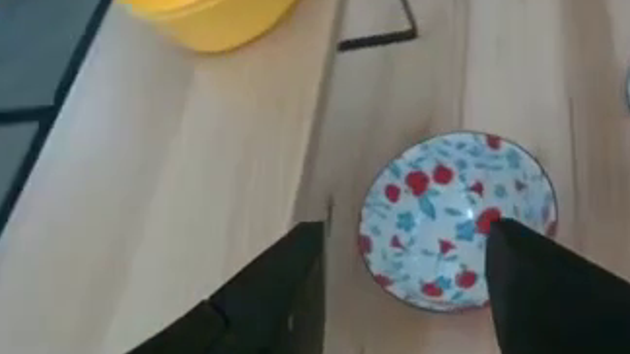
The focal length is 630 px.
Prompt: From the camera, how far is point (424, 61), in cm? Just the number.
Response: 52.3

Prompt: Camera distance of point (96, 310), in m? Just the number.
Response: 0.326

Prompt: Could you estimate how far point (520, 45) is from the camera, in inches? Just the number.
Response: 19.2

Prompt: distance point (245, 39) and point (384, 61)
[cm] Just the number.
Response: 18.9

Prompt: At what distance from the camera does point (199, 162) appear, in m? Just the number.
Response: 0.352

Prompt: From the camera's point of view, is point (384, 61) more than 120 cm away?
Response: No

